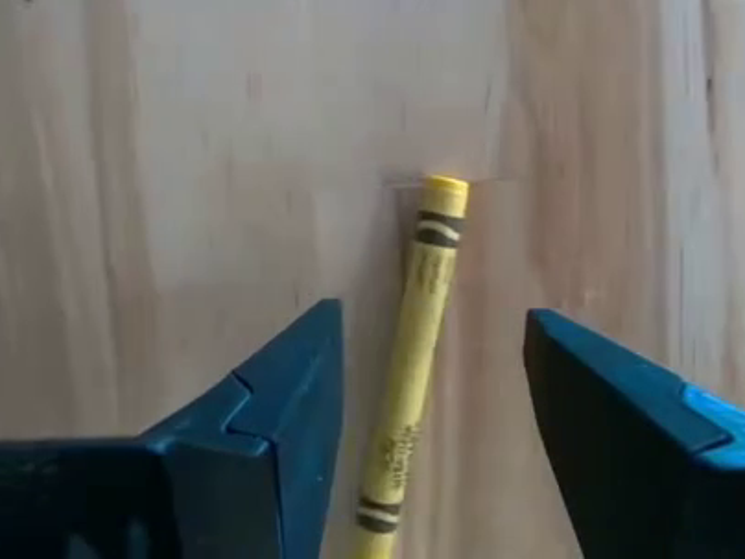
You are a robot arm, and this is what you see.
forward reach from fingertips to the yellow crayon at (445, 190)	1 inch
